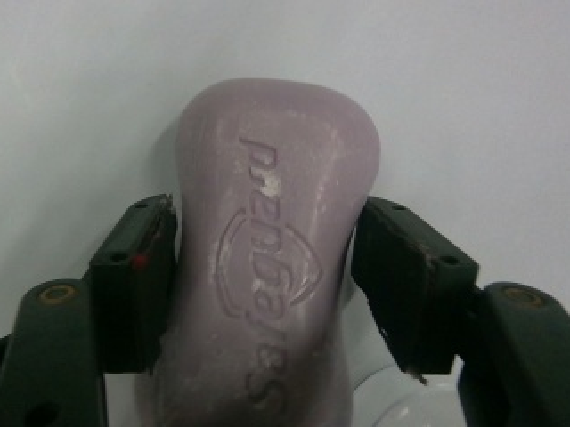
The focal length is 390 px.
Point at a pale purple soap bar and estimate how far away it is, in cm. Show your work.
Location: (278, 141)
Endpoints: (183, 250), (343, 264)
Size in the image = √((343 - 183)² + (264 - 250)²) = 161 px
Actual size ≈ 3.4 cm
Depth = focal length · actual size / size in the image = 390 · 3.4 / 161 = 8.2 cm
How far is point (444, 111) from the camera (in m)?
0.117
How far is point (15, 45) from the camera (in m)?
0.125
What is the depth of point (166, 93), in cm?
12.1
